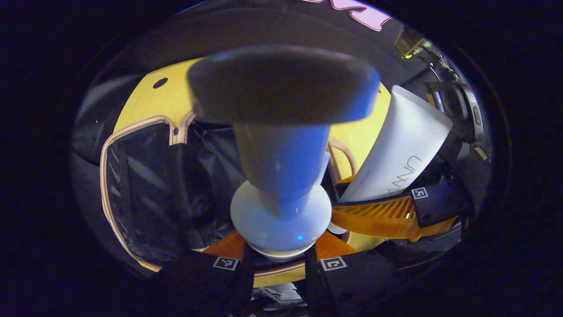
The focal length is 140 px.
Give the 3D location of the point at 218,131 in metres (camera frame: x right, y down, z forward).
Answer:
(-0.126, -0.065, 0.247)

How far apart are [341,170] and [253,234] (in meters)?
0.251

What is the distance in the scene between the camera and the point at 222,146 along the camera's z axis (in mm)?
244

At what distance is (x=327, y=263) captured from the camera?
2.55 inches

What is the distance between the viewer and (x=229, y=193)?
0.730ft

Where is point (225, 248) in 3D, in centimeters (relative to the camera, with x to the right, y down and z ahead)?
(-4.3, 7.3, 8.0)

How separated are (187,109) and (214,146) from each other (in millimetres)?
120

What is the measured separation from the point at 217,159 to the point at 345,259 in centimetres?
24.8

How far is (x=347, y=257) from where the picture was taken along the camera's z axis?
0.066 meters

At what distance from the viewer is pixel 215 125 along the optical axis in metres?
0.239

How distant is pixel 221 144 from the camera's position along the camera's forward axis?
245 mm

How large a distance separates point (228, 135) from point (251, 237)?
0.227 m

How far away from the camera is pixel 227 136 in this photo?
0.819 feet

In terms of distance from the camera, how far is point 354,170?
0.278 meters

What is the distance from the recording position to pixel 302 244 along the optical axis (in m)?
0.066

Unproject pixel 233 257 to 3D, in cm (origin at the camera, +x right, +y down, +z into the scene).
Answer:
(-3.4, 7.3, 7.0)
